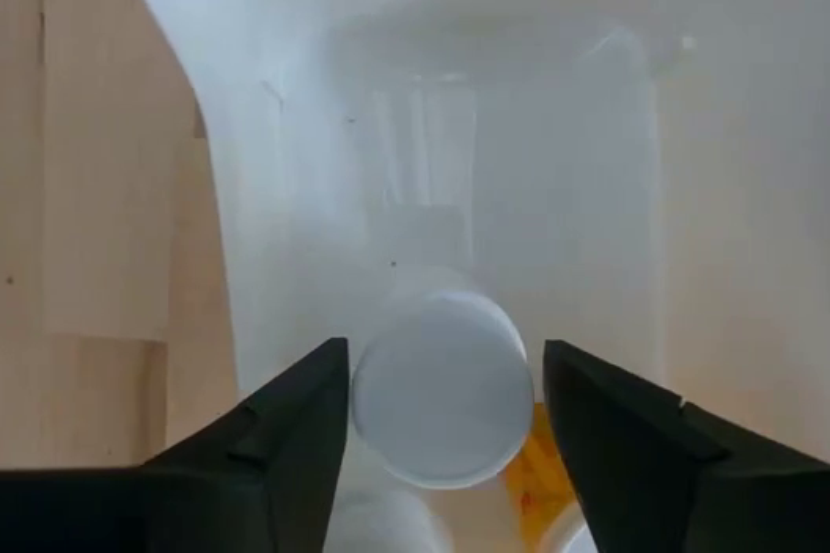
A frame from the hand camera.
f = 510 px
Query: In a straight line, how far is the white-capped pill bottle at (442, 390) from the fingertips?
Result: 18 millimeters
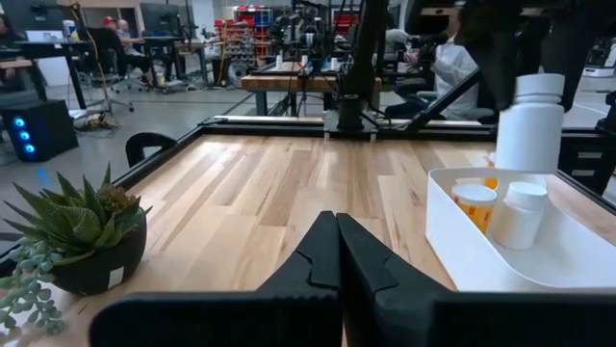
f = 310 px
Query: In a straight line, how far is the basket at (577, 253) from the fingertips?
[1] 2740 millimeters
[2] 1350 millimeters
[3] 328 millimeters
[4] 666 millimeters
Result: [3] 328 millimeters
